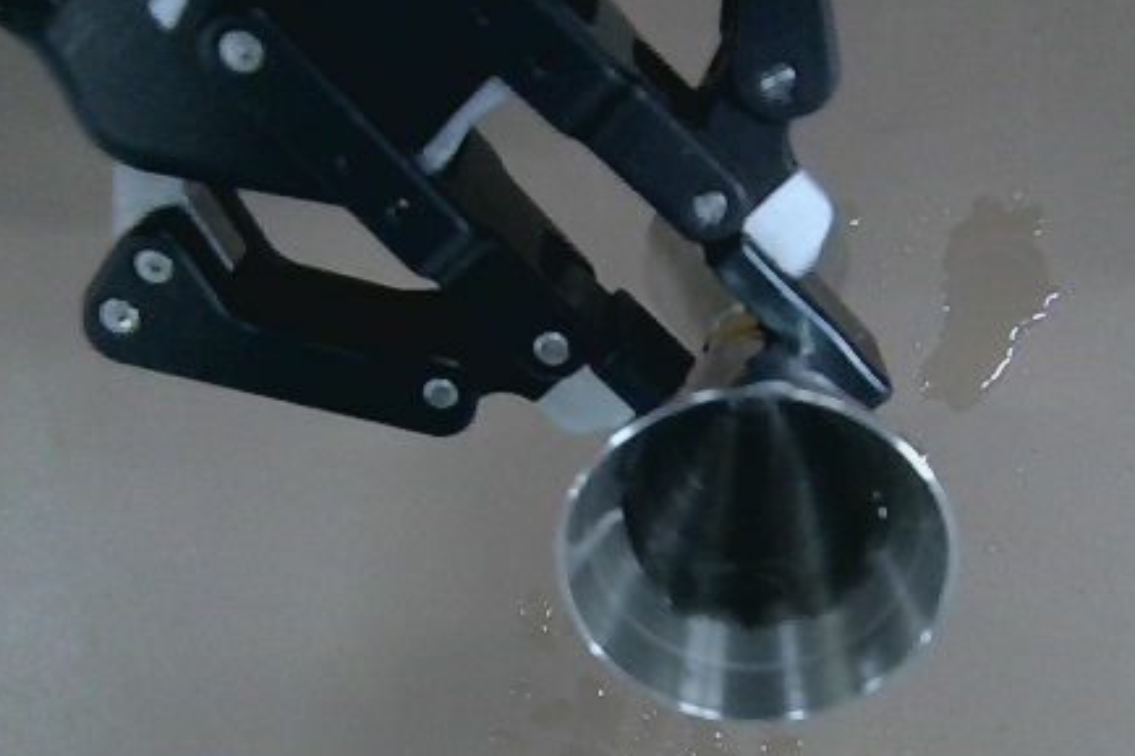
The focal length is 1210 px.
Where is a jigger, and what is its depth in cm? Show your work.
Location: (762, 558)
Edge pixels: (579, 630), (935, 477)
Size in pixels = √((935 - 579)² + (630 - 477)²) = 387 px
True size ≈ 4.8 cm
Distance = focal length · true size / size in pixels = 1210 · 4.8 / 387 = 15.0 cm
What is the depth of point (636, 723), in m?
0.397
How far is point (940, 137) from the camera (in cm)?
34.4
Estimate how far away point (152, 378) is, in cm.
37.2
